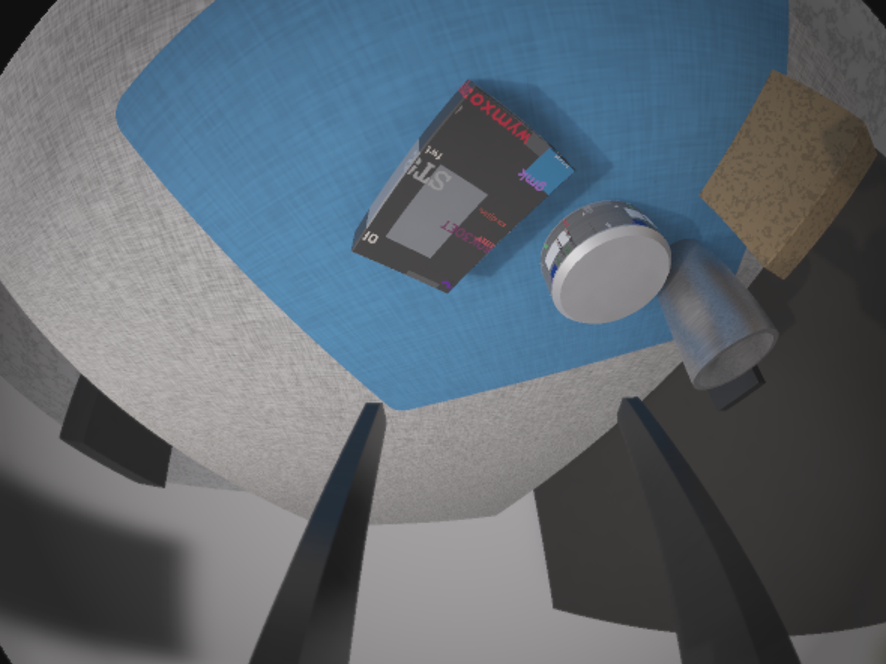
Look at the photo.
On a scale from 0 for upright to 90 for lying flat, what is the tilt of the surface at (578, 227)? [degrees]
~0°

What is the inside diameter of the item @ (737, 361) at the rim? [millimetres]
~64 mm

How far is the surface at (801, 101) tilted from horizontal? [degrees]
~90°

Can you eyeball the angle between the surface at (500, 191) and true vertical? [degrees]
~90°

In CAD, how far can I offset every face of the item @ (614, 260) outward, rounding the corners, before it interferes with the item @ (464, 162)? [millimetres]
~30 mm

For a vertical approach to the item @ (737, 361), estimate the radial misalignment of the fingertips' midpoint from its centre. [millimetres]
~189 mm

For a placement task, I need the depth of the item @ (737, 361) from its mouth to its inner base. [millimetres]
~92 mm

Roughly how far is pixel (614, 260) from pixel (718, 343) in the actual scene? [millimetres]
~82 mm

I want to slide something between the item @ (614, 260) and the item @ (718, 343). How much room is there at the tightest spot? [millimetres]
~9 mm

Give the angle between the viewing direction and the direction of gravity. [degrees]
~51°

